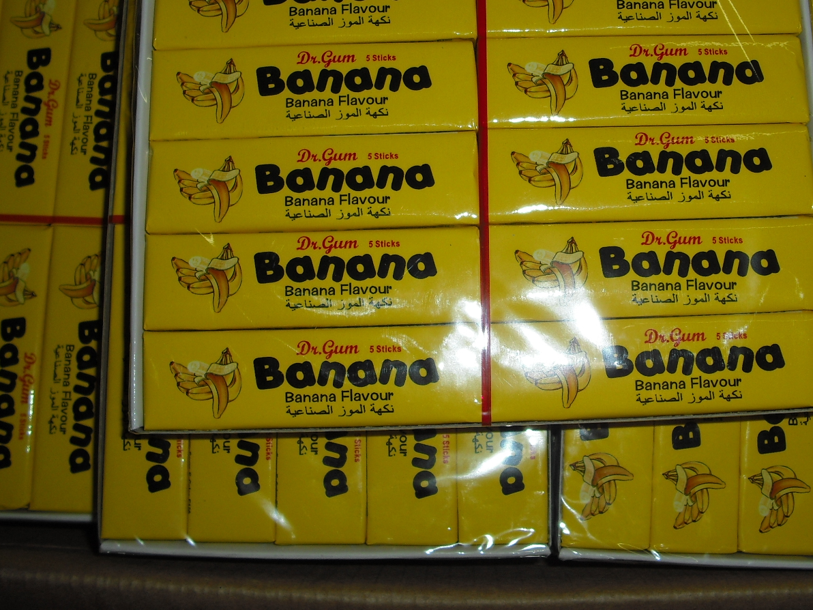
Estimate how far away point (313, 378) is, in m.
0.256
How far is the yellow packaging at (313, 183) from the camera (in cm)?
27.3
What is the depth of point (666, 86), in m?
0.269
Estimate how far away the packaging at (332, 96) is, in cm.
27.3
